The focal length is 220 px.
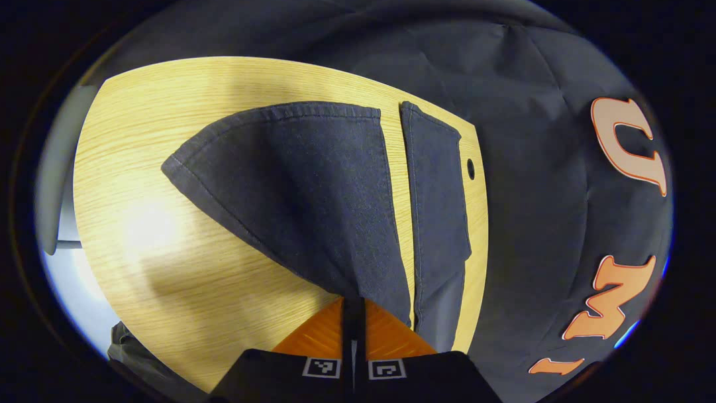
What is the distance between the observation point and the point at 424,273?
0.958ft

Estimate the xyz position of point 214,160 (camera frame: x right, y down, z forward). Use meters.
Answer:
(-0.097, -0.034, 0.119)

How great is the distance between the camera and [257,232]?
138 mm

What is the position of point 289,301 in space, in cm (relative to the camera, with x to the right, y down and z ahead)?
(-5.9, 9.8, 15.7)

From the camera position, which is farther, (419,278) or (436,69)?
(436,69)

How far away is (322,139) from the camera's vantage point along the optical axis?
179 mm

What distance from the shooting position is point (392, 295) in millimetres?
228

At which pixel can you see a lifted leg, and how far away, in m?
(303, 188), 0.164 m

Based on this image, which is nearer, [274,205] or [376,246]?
[274,205]

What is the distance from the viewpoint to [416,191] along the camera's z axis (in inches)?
11.34

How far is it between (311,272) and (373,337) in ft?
0.298

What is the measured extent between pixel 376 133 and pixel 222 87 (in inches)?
6.76

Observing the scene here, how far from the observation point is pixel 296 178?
0.160 m

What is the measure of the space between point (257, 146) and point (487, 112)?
73.7 cm

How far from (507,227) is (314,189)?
695mm

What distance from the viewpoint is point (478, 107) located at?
0.585 m

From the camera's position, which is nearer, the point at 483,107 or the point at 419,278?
the point at 419,278

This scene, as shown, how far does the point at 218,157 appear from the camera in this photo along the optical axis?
120mm
